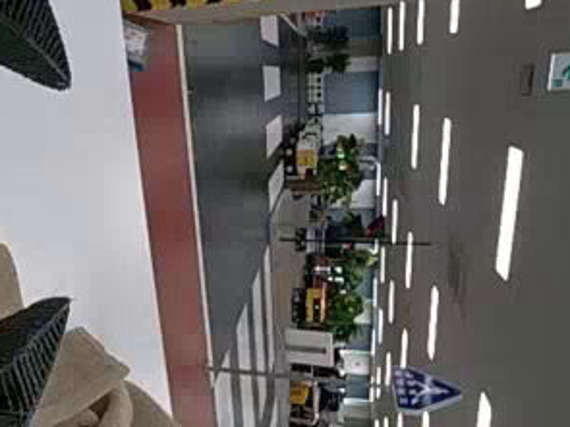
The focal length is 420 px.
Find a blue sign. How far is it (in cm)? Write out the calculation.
Location: (424, 393)
Edge pixels: (393, 391), (460, 391)
Size in pixels = 460 - 393 = 67 px
Physical size ≈ 49.6 cm
Depth = focal length · physical size / size in pixels = 420 · 49.6 / 67 = 310.9 cm
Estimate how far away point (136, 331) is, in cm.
64.5
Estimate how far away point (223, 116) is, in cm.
426.9
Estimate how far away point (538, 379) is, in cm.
334.7
